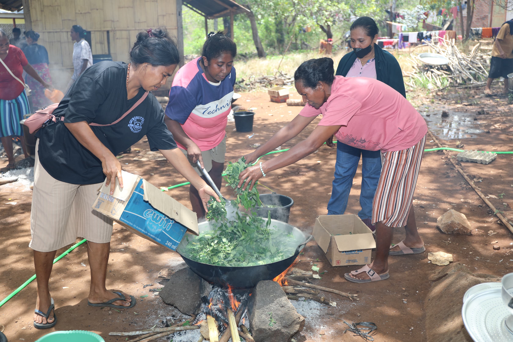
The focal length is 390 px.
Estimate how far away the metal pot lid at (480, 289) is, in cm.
157.7
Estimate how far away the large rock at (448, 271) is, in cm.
329.1
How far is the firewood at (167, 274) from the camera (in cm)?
367.4
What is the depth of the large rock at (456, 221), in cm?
417.6
